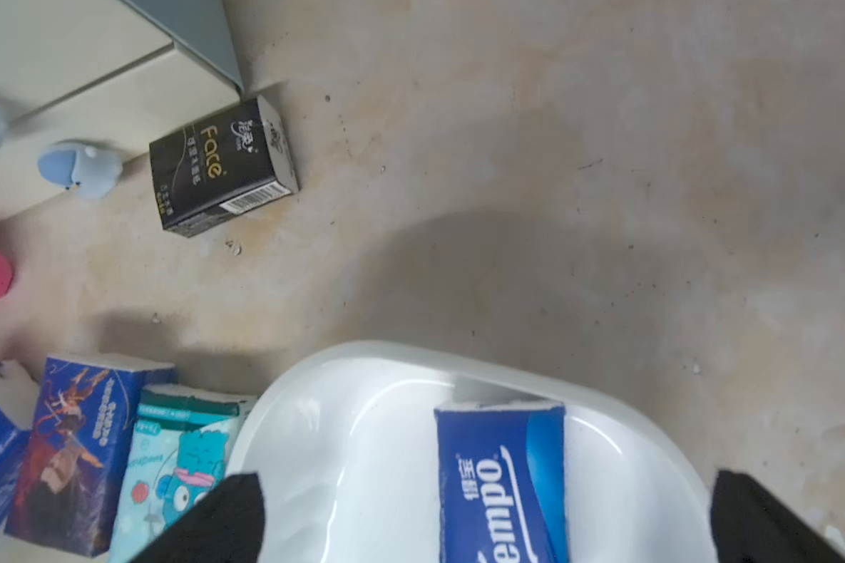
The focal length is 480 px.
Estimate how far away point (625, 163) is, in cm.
22.7
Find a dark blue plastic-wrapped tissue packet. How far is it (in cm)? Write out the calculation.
Pixel: (501, 445)
Opposite edges: (441, 523), (565, 522)
Size in the image = √((565 - 441)² + (523 - 522)²) = 124 px
True size ≈ 4.5 cm
Distance from the camera = focal length · true size / size in the image = 480 · 4.5 / 124 = 17.4 cm
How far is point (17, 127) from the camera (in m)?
0.219
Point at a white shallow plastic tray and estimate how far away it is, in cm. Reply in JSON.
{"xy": [339, 432], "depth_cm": 21.5}
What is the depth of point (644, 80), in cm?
23.3
